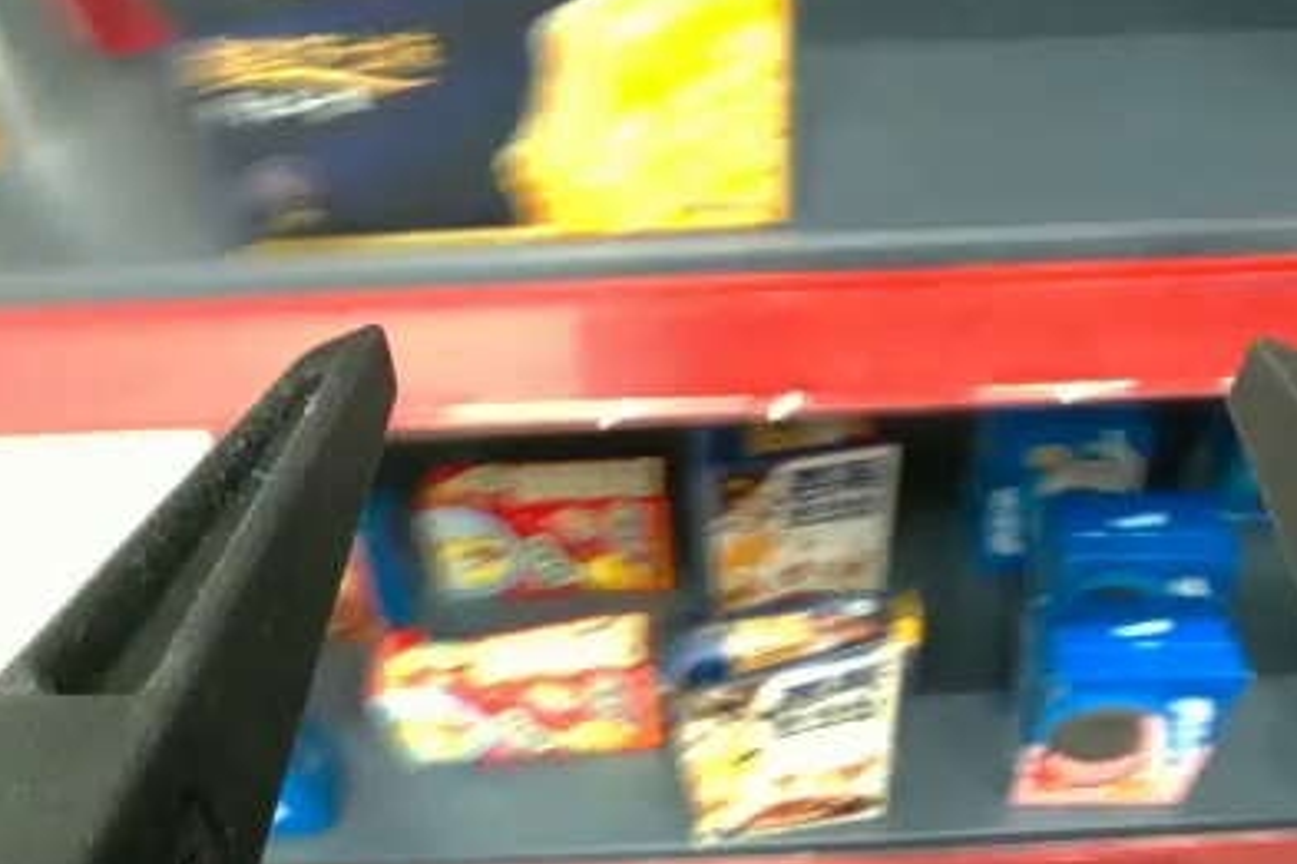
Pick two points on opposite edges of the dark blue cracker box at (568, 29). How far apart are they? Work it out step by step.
Actual span ≈ 17.0 cm
Edge pixels: (177, 40), (792, 23)
Span in pixels = √((792 - 177)² + (40 - 23)²) = 615 px
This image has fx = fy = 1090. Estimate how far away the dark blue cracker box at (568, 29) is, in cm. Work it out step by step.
Distance = focal length · actual span / span in pixels = 1090 · 17.0 / 615 = 30.1 cm
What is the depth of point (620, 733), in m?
0.630
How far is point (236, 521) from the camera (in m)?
0.093
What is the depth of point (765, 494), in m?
0.622
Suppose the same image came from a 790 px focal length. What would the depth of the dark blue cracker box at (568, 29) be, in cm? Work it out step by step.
Distance = focal length · actual span / span in pixels = 790 · 17.0 / 615 = 21.8 cm
